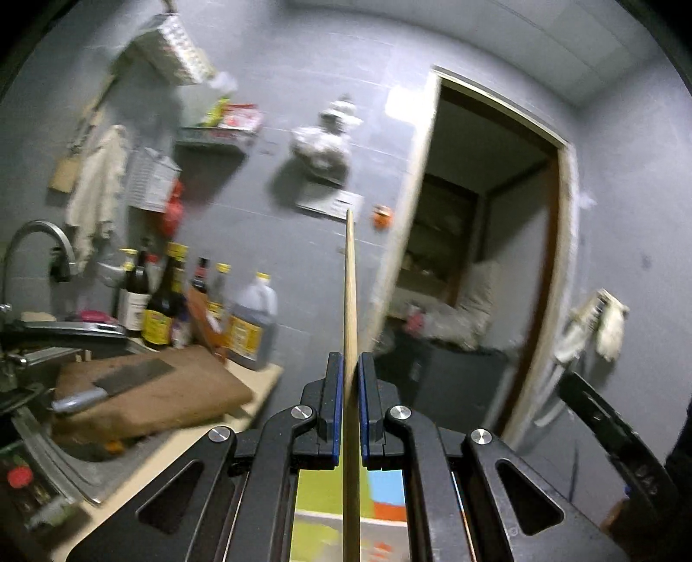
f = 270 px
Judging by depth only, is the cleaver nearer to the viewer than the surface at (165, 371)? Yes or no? yes
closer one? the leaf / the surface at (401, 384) no leaf in this image
